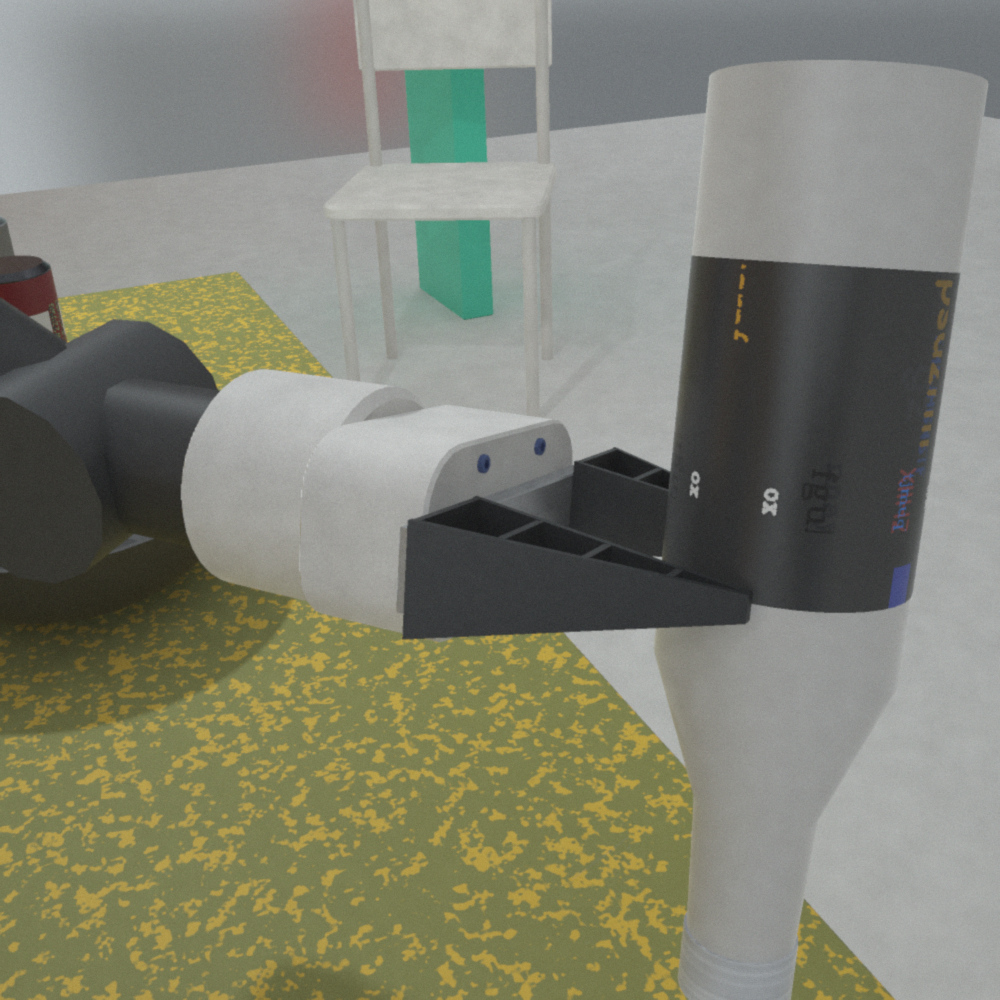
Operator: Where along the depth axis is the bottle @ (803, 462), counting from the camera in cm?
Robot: Approximately 24.5 cm
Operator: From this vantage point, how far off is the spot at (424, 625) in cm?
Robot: Approximately 26.0 cm
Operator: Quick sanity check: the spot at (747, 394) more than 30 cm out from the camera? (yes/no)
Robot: No
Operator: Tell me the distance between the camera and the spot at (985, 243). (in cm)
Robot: Approximately 350.2 cm
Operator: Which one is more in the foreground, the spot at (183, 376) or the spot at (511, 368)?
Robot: The spot at (183, 376)
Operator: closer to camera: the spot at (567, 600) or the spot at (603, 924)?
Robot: The spot at (567, 600)
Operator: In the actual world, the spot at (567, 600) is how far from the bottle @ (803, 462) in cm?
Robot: Approximately 6.0 cm
